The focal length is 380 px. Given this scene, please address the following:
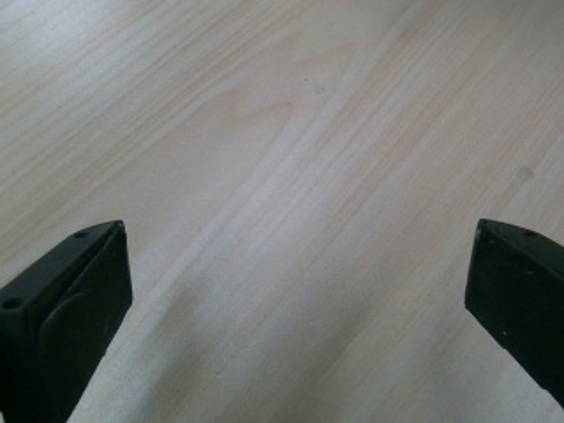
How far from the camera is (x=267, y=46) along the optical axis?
16.5 centimetres

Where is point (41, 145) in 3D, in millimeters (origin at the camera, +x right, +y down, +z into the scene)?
(-93, -26, 142)

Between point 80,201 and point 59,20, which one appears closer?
point 80,201

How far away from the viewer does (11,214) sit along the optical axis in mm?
132

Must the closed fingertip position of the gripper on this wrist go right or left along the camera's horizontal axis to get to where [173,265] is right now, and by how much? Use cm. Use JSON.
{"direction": "left", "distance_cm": 4.1}

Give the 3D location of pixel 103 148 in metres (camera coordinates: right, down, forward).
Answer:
(-0.069, -0.024, 0.144)

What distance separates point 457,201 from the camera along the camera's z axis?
14.6 centimetres

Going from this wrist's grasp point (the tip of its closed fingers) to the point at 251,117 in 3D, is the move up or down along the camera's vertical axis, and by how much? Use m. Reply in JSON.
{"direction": "up", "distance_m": 0.045}

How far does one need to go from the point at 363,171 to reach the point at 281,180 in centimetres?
3.2

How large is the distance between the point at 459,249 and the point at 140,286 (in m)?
0.113

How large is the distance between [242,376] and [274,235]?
0.157ft

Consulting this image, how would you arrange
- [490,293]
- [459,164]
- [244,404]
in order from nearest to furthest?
[490,293] < [244,404] < [459,164]

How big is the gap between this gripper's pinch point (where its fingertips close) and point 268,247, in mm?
24

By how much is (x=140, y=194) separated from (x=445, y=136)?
121 mm

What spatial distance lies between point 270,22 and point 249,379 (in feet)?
0.482

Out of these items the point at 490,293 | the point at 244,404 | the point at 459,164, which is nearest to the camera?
the point at 490,293

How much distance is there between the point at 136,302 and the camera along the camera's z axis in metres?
0.126

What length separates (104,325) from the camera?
80mm

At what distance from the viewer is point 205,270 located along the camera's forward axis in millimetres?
131

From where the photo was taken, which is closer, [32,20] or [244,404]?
[244,404]

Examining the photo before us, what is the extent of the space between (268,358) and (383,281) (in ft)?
0.155

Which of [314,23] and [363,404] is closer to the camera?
[363,404]

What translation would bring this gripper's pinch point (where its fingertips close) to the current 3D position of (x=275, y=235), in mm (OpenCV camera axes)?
(-6, 1, 23)

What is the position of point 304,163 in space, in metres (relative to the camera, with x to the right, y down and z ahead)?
(0.008, -0.019, 0.148)

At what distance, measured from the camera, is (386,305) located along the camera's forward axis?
0.132 meters

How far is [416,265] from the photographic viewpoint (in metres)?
0.137

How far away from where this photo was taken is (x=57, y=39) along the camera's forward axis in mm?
159
